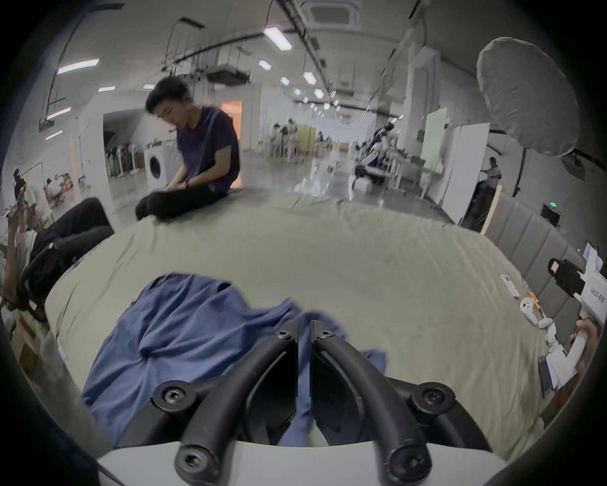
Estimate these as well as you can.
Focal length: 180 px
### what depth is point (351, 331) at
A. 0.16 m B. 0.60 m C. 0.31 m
C. 0.31 m

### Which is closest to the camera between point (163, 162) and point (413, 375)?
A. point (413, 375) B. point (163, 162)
A. point (413, 375)

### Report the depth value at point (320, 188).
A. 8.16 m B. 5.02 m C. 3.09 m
C. 3.09 m

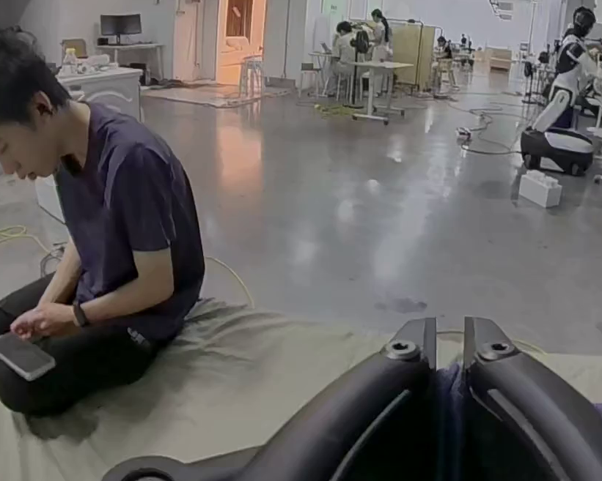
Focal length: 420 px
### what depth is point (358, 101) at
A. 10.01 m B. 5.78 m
B. 5.78 m

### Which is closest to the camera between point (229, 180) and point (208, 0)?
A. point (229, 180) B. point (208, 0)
A. point (229, 180)

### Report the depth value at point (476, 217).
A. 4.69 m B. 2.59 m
B. 2.59 m

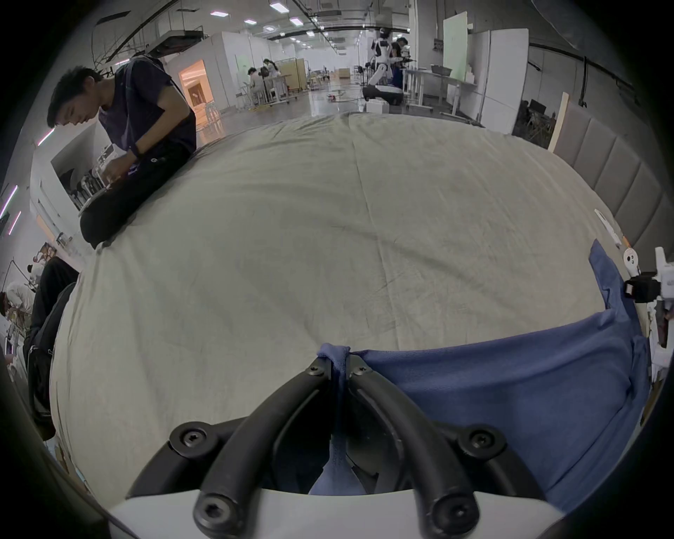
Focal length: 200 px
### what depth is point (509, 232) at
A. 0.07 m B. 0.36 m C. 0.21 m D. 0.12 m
C. 0.21 m

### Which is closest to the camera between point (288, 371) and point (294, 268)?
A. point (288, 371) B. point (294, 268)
A. point (288, 371)

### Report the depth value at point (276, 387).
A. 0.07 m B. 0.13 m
B. 0.13 m

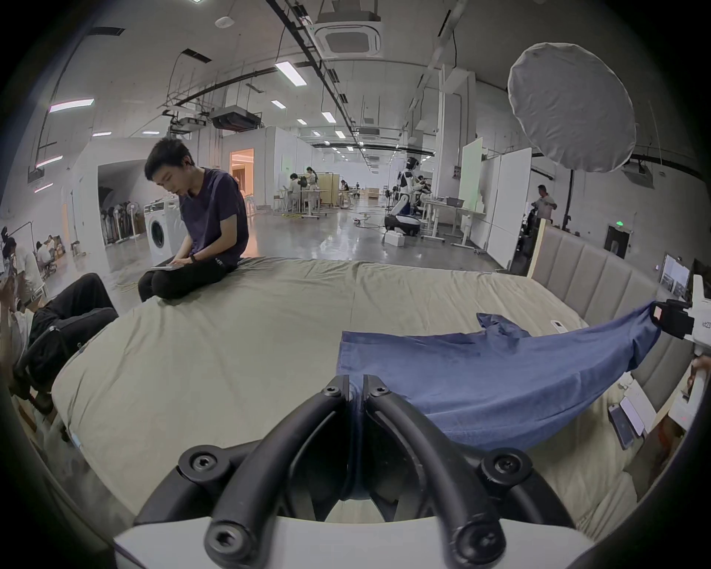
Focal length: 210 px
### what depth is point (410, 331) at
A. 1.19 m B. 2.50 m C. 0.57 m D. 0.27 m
C. 0.57 m

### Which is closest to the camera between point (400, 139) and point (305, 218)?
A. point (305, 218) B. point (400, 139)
A. point (305, 218)

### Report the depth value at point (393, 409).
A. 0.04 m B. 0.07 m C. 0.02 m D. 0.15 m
B. 0.07 m

